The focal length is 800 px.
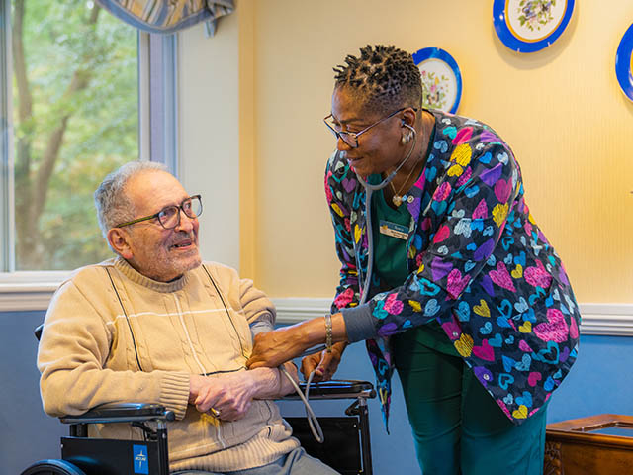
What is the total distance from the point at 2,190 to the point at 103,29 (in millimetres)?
833

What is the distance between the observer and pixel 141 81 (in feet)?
11.5

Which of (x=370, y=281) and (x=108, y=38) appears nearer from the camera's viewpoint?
(x=370, y=281)

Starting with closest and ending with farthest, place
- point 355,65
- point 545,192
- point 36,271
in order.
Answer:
point 355,65 < point 545,192 < point 36,271

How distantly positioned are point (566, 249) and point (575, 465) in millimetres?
735

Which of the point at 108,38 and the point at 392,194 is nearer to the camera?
the point at 392,194

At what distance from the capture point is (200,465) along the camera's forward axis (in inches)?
67.1

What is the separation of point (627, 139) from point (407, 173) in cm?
109

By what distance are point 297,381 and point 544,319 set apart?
60 centimetres

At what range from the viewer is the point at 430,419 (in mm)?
1732

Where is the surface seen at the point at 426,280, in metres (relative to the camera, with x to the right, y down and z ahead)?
(0.21, 0.08, 1.54)

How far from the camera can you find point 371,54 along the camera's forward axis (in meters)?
1.56

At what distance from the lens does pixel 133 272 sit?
74.3 inches

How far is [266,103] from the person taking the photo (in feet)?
11.0

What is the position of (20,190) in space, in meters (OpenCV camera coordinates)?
(-1.17, -0.19, 3.13)

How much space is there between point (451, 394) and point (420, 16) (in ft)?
5.46

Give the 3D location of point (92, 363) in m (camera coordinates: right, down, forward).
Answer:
(-0.47, 0.27, 1.66)

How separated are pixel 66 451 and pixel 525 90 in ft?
5.95

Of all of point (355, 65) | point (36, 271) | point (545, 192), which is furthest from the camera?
point (36, 271)

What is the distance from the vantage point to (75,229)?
3.29 meters

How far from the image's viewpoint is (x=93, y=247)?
11.0 feet

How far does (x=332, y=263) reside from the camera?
3144 mm

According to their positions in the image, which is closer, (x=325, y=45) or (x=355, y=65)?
(x=355, y=65)
